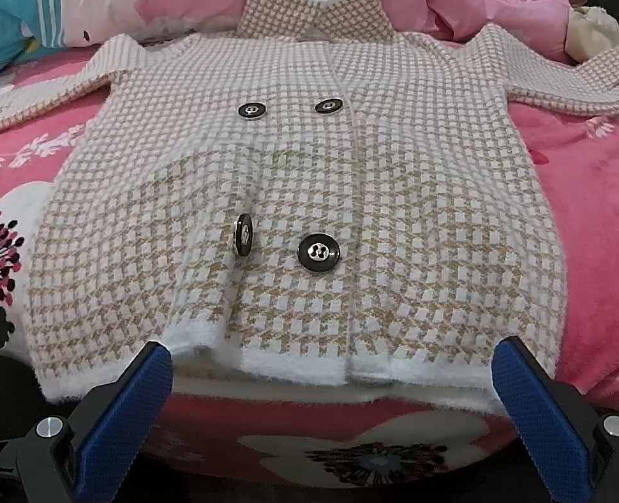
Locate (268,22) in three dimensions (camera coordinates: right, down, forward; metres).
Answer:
(-0.067, -0.357, 0.540)

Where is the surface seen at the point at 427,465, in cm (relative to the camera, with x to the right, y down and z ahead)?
(10.3, 19.4, 30.5)

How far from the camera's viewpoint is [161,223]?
0.885 feet

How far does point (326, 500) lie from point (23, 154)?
688 millimetres

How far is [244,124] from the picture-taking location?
35.3cm

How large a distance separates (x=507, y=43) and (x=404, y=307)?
18.23 inches

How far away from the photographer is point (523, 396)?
0.283 feet

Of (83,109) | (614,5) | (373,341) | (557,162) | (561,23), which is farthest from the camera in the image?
(614,5)

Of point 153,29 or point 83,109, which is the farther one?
point 153,29

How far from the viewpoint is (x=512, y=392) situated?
0.307 feet

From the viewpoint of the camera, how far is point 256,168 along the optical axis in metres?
0.300

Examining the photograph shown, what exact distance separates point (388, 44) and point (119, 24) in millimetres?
480

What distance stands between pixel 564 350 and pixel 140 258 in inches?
11.78

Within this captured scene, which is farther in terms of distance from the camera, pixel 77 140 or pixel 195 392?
pixel 77 140

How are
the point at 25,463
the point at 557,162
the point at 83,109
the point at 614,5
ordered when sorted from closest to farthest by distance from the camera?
the point at 25,463 < the point at 557,162 < the point at 83,109 < the point at 614,5

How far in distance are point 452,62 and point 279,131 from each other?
27.7cm

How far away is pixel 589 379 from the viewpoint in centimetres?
22.0

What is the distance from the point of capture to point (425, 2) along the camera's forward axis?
0.539 meters

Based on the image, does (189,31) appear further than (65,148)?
Yes

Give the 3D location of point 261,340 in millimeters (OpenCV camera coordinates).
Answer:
(-29, 53, 232)

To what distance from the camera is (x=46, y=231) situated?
27.3cm

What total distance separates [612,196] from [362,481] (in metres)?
0.386

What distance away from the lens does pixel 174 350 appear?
217mm
